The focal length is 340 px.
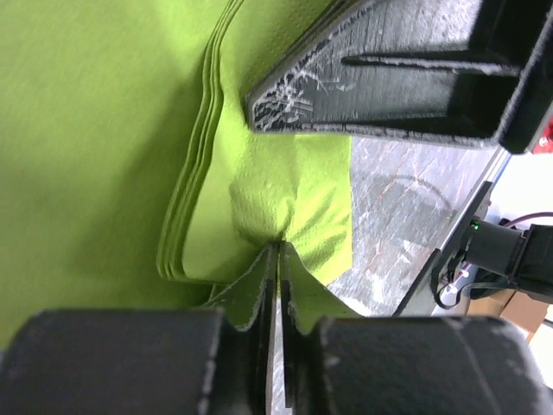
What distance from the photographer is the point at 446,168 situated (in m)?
0.33

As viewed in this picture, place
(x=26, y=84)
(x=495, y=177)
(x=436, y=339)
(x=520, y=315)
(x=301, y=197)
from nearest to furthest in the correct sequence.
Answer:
(x=436, y=339), (x=26, y=84), (x=301, y=197), (x=495, y=177), (x=520, y=315)

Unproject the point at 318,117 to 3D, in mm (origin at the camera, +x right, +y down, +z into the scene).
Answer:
(12, -31, 113)

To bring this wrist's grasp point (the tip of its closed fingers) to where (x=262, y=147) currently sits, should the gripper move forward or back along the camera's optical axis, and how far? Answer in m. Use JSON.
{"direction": "back", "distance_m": 0.024}

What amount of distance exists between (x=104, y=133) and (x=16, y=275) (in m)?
0.04

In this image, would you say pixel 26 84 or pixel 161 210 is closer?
pixel 26 84

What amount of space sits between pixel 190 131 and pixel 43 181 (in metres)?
0.04

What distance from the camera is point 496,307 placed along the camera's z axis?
70.1 cm

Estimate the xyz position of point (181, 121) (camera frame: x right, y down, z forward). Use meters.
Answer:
(-0.030, -0.026, 0.102)

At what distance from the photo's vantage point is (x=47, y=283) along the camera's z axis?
0.09 m

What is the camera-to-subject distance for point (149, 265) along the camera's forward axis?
0.11 meters

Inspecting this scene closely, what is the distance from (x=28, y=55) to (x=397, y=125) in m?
0.10

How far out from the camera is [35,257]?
0.278 ft

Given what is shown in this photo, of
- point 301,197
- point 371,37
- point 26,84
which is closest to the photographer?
point 26,84

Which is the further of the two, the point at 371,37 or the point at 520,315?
the point at 520,315

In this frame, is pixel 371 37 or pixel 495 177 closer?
pixel 371 37

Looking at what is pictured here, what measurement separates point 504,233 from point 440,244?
0.10m

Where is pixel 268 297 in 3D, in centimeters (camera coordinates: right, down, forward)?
(-0.4, 2.4, 9.1)

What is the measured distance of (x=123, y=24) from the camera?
83mm

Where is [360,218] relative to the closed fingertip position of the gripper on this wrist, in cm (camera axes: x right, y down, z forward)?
(5.3, -1.3, 6.9)

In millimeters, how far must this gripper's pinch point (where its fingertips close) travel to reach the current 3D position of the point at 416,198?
185

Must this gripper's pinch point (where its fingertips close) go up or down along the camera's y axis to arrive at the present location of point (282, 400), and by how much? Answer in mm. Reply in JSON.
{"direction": "down", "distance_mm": 25}

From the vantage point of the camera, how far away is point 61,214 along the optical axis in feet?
0.28

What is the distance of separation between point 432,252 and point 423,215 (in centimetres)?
9.1

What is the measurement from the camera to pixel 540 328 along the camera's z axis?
0.65 meters

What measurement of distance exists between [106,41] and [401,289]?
12.89 inches

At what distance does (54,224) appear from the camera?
0.09 meters
